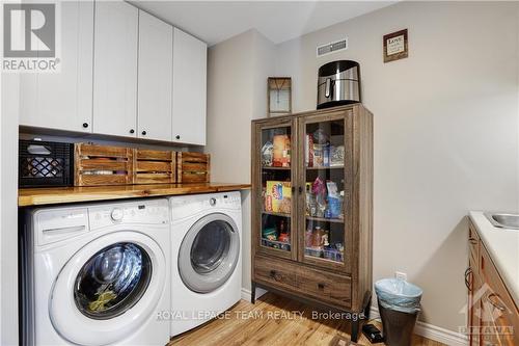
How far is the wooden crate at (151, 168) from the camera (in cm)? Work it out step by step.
Endpoints: (132, 165), (176, 165)
Real span ≈ 35.2 cm
Span in pixels = 176 - 132 = 44 px
Focal length ≈ 250 px
Distance = focal length * real span / span in pixels = 250 * 35.2 / 44 = 200.0 cm
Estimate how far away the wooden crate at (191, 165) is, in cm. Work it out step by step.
Endpoints: (176, 167), (209, 167)
Real span ≈ 30.4 cm
Span in pixels = 209 - 176 = 33 px
Distance = focal length * real span / span in pixels = 250 * 30.4 / 33 = 230.3 cm
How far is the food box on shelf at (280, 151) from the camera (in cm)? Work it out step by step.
Endpoints: (281, 134), (281, 167)
Real span ≈ 26.4 cm
Span in pixels = 167 - 134 = 33 px
Distance = focal length * real span / span in pixels = 250 * 26.4 / 33 = 200.0 cm
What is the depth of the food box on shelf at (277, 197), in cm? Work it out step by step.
Endpoints: (277, 181), (277, 213)
Real span ≈ 26.4 cm
Span in pixels = 213 - 181 = 32 px
Distance = focal length * real span / span in pixels = 250 * 26.4 / 32 = 206.2 cm
